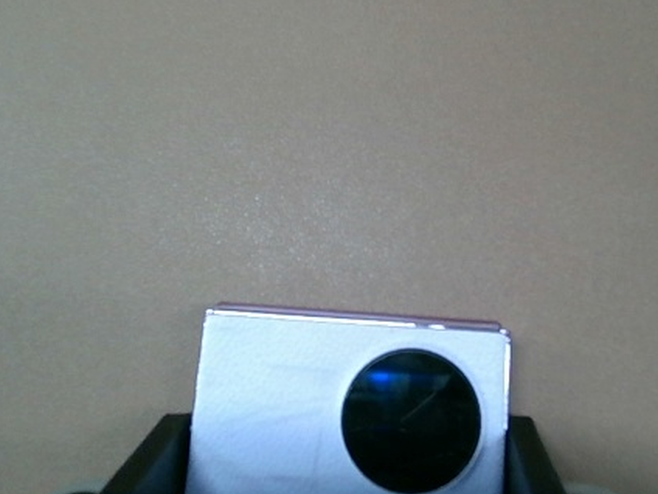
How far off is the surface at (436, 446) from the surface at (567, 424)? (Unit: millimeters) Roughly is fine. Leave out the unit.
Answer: 38
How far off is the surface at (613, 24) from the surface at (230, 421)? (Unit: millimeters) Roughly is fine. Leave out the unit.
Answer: 153
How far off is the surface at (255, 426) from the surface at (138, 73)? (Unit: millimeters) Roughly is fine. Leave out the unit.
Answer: 110
